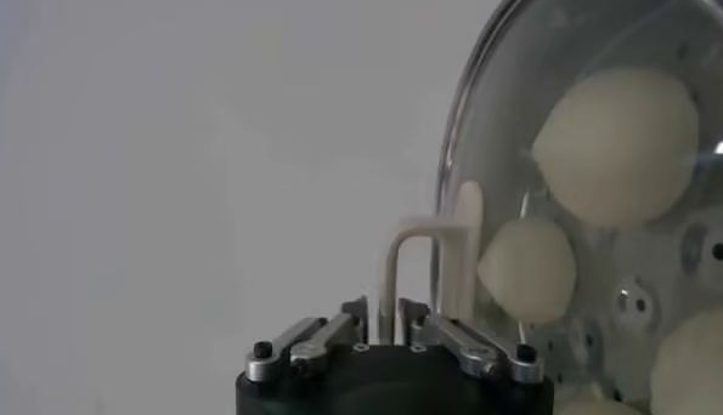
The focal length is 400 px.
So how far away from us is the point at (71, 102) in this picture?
486 mm
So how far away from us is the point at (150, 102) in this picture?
474 mm
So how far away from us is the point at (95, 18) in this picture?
467 mm
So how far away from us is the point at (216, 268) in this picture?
518 mm
